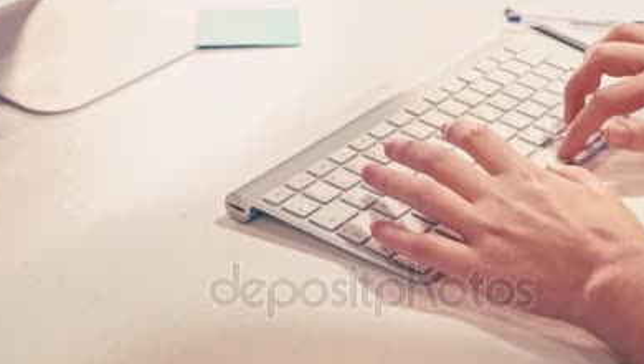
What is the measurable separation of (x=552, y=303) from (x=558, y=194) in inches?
3.4

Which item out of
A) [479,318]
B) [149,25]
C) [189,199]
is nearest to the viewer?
[479,318]

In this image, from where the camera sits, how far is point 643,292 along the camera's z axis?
595 millimetres

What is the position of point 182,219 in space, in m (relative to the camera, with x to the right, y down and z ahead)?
(-0.09, 0.02, 0.71)

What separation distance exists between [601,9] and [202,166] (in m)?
0.41

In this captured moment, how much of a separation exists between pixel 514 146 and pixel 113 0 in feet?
1.38

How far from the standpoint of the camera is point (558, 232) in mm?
644

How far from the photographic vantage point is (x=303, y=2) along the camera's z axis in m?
0.98

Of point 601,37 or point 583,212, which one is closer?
point 583,212

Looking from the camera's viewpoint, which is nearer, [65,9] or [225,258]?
[225,258]

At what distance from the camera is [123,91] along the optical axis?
0.86 m

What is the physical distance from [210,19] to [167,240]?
0.32 m

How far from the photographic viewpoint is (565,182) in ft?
2.22

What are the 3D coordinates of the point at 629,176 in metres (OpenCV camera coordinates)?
(0.21, 0.00, 0.73)

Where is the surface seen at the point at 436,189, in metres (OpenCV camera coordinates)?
(0.07, 0.00, 0.67)

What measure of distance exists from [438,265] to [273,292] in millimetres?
100

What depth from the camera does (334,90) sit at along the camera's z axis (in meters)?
0.85

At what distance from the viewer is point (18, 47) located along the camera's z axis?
910 millimetres

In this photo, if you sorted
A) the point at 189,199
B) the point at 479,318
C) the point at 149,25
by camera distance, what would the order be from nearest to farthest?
the point at 479,318 < the point at 189,199 < the point at 149,25

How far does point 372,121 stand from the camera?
0.76 meters

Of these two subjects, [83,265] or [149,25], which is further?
[149,25]

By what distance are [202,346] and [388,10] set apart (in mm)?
450

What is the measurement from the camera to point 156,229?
2.31 feet
